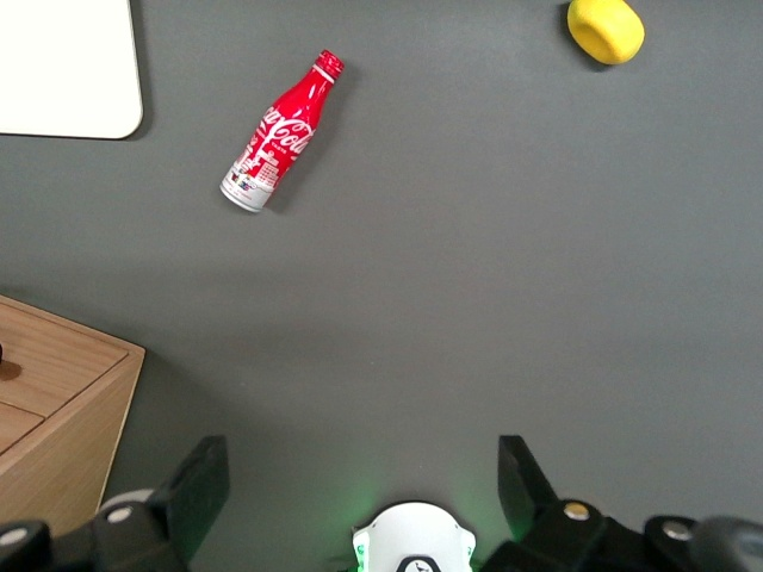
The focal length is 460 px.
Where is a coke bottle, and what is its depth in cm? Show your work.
Location: (281, 131)
Edges: (236, 204), (334, 56)
Apparent span = sqrt((334 - 236)^2 + (204 - 56)^2) = 178 px
Physical span: about 18.6 cm
Depth = focal length * physical span / apparent span = 460 * 18.6 / 178 = 48.1 cm
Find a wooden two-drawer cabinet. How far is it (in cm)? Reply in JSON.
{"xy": [54, 410], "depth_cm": 44.6}
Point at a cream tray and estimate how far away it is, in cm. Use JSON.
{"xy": [66, 72], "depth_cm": 49.8}
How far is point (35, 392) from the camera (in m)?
0.455
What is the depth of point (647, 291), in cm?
59.0
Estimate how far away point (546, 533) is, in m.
0.088
